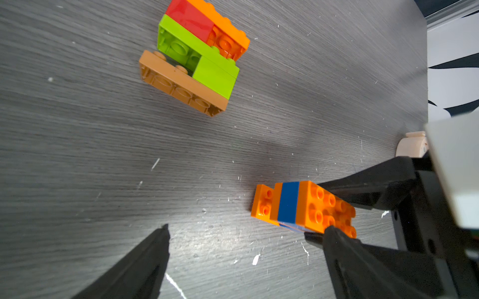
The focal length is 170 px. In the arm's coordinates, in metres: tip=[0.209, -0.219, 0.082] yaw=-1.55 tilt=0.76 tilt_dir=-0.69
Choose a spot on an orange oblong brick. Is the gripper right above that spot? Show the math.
Orange oblong brick: pixel (168, 78)
Where the gripper would land: (203, 209)
Gap right in the image ≈ -0.037 m
Gap up in the image ≈ 0.095 m
Image right, in the arm's axes = (cos(yaw), sin(yaw)) = (cos(-1.55), sin(-1.55)) = (0.021, -1.000)
Image up, in the arm's axes = (-sin(yaw), cos(yaw)) = (1.000, 0.021)
Move = gap right × image right + gap up × image up = -0.037 × (0.021, -1.000) + 0.095 × (1.000, 0.021) = (0.094, 0.039) m
Goal = tip + move = (0.209, -0.219) + (0.094, 0.039) = (0.303, -0.180) m
Length of the move = √(0.094² + 0.039²) = 0.102 m
Lined up (within 0.02 m)? 0.102 ≥ 0.02, so no
